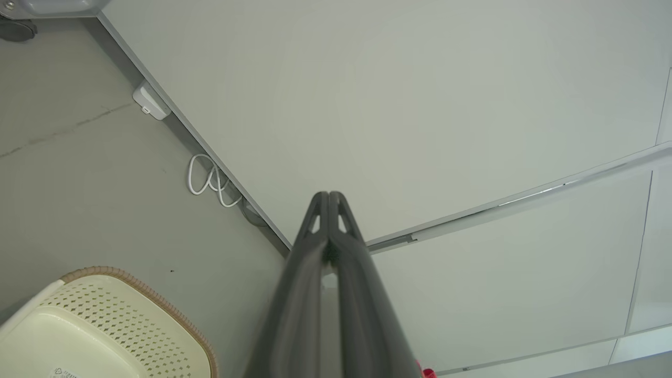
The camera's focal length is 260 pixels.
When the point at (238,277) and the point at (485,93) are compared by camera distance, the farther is the point at (238,277).
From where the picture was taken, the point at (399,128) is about 69.0cm away.
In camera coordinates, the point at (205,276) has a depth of 64.9cm.
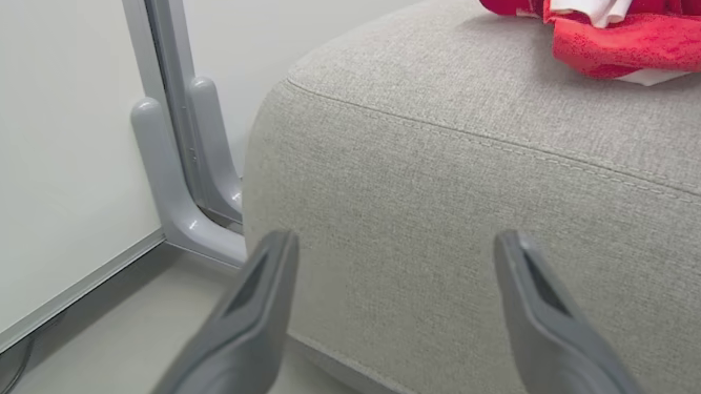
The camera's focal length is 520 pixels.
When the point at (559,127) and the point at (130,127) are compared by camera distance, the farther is the point at (130,127).
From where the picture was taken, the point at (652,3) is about 28.4cm away.
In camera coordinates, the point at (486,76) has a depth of 32.3cm.
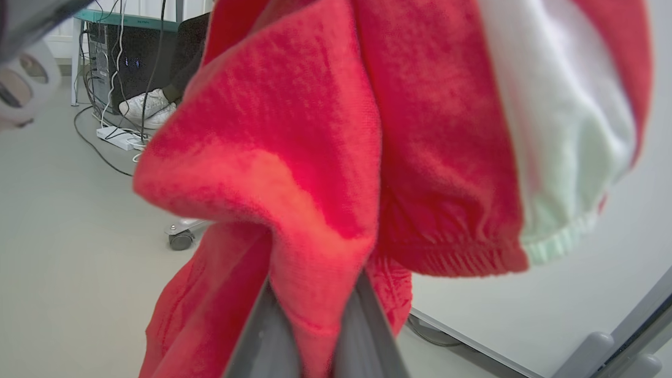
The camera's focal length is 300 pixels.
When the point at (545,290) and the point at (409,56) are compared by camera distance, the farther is the point at (545,290).
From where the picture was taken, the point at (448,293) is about 67.0cm away.
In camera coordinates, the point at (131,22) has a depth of 139.1cm.
